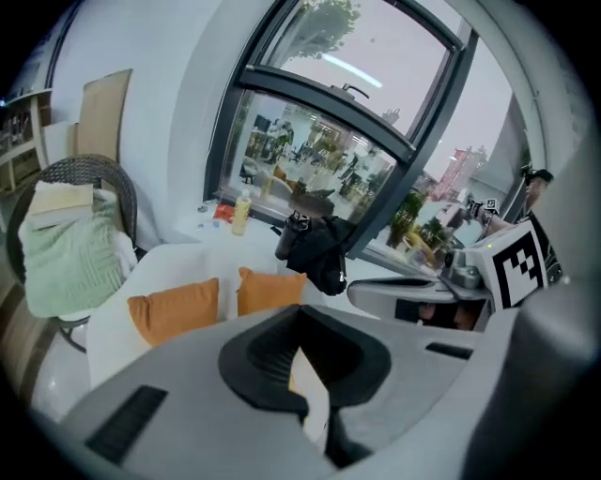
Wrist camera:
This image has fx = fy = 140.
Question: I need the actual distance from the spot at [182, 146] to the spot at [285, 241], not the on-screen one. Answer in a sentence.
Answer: It comes to 0.526 meters.

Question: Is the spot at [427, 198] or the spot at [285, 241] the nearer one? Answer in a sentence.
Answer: The spot at [285, 241] is closest.

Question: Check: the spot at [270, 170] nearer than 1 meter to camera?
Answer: yes

